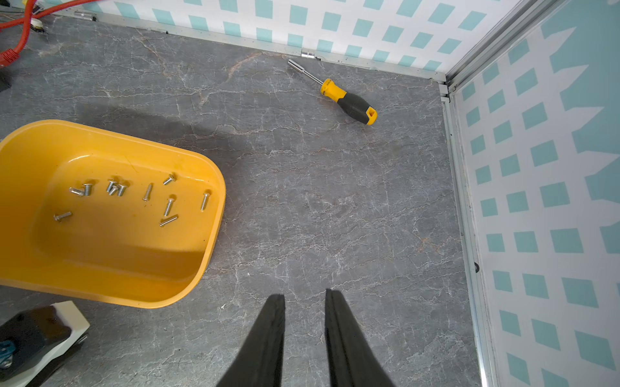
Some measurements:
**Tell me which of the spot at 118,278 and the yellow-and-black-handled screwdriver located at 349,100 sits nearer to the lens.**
the spot at 118,278

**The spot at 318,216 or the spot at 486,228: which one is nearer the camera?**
the spot at 318,216

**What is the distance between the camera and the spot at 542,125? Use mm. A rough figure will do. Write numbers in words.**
three hundred forty-one millimetres

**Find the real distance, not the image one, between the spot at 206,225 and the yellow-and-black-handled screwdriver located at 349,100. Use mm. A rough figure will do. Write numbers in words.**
three hundred millimetres

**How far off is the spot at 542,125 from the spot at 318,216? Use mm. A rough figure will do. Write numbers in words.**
three hundred seventy-eight millimetres

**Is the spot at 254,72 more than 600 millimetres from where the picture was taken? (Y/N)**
N

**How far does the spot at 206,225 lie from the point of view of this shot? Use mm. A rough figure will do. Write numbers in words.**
three hundred thirteen millimetres

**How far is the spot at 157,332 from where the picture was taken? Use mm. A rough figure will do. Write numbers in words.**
two hundred seventy-three millimetres

